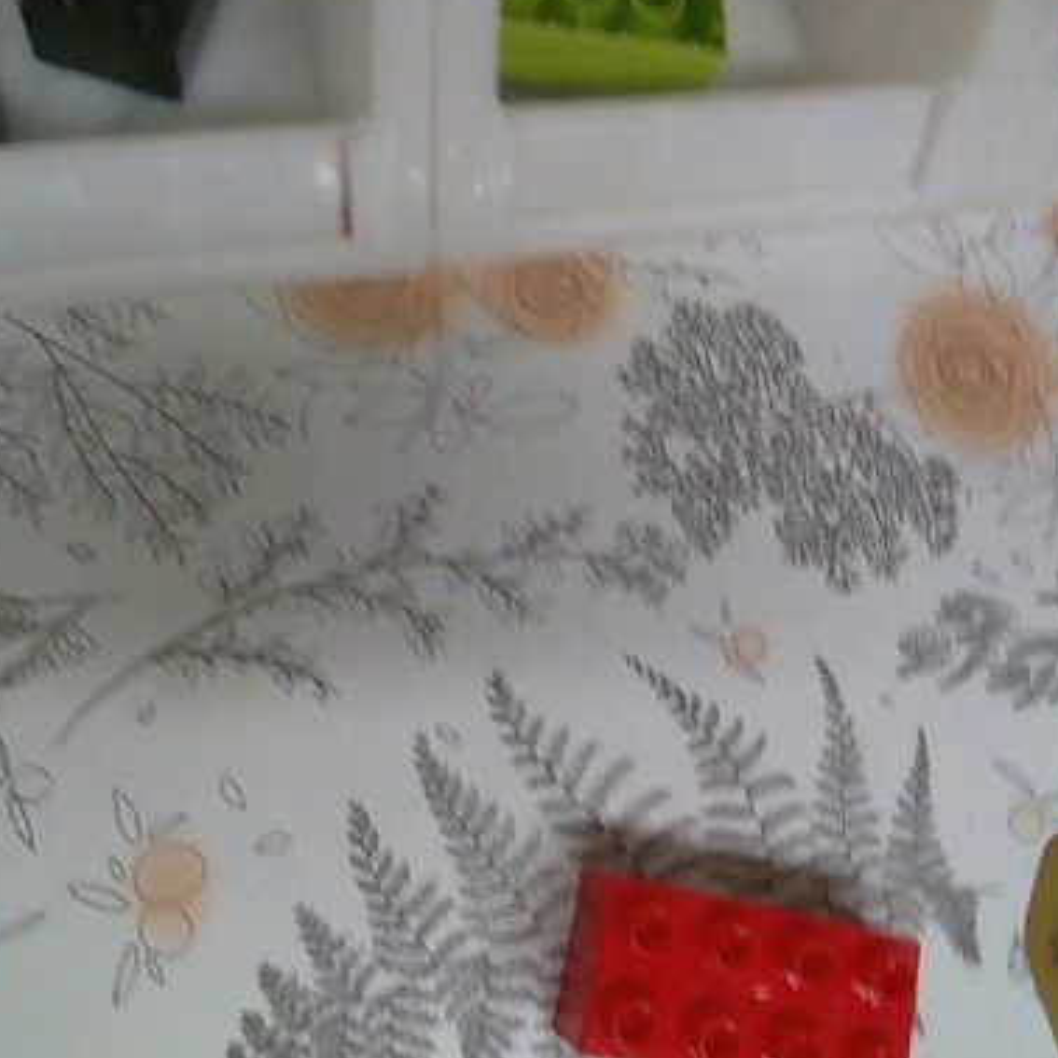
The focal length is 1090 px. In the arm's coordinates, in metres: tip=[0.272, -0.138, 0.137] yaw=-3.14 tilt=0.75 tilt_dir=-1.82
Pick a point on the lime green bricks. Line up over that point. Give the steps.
Lime green bricks: pixel (611, 1)
Spot straight below the gripper: (351, 846)
Gap right in the picture ≈ 0.049 m
Gap up in the picture ≈ 0.176 m
Picture right, in the arm's axes = (cos(yaw), sin(yaw)) = (cos(-3.14), sin(-3.14)) = (-1.000, -0.002)
Picture up, in the arm's axes = (-sin(yaw), cos(yaw)) = (0.002, -1.000)
Move = gap right × picture right + gap up × picture up = 0.049 × (-1.000, -0.002) + 0.176 × (0.002, -1.000) = (-0.049, -0.176) m
Target = tip + move = (0.272, -0.138) + (-0.049, -0.176) = (0.223, -0.314) m
Distance to move = √((-0.049)² + (-0.176)²) = 0.183 m
Lined up already (within 0.02 m)? 0.183 ≥ 0.02, so no
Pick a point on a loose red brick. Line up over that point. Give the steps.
Loose red brick: pixel (737, 989)
Spot straight below the gripper: (351, 846)
Gap right in the picture ≈ 0.068 m
Gap up in the picture ≈ -0.026 m
Picture right, in the arm's axes = (cos(yaw), sin(yaw)) = (cos(-3.14), sin(-3.14)) = (-1.000, -0.002)
Picture up, in the arm's axes = (-sin(yaw), cos(yaw)) = (0.002, -1.000)
Move = gap right × picture right + gap up × picture up = 0.068 × (-1.000, -0.002) + (-0.026) × (0.002, -1.000) = (-0.068, 0.026) m
Target = tip + move = (0.272, -0.138) + (-0.068, 0.026) = (0.204, -0.112) m
Distance to move = √((-0.068)² + 0.026²) = 0.073 m
Lined up already (within 0.02 m)? 0.073 ≥ 0.02, so no
